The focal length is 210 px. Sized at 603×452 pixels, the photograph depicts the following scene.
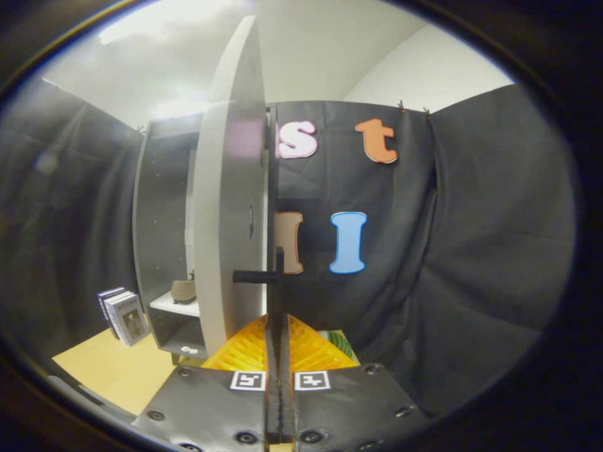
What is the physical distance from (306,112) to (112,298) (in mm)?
1274

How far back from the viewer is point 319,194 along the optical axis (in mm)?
887

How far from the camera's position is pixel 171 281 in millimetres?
587

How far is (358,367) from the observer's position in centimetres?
6.5

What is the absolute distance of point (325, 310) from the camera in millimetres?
944

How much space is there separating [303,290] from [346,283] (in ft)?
0.68

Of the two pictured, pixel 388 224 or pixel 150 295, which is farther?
pixel 388 224

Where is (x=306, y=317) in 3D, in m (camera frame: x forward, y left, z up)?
(0.958, -0.033, -0.534)

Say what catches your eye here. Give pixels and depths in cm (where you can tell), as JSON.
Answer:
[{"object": "cabinet", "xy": [159, 238], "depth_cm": 53.3}, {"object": "door handle", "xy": [257, 276]}]

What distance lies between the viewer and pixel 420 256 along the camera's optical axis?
2.760 ft

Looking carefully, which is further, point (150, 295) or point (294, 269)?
point (294, 269)

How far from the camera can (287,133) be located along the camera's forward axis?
876mm

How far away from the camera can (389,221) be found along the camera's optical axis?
2.813 feet

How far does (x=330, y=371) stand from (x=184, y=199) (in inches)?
31.53

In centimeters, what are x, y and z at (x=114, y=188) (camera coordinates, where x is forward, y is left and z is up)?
(74.0, 98.8, 24.9)

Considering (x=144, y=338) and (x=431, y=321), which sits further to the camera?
(x=431, y=321)

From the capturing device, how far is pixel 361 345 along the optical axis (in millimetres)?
943

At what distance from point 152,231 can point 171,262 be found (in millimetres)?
168
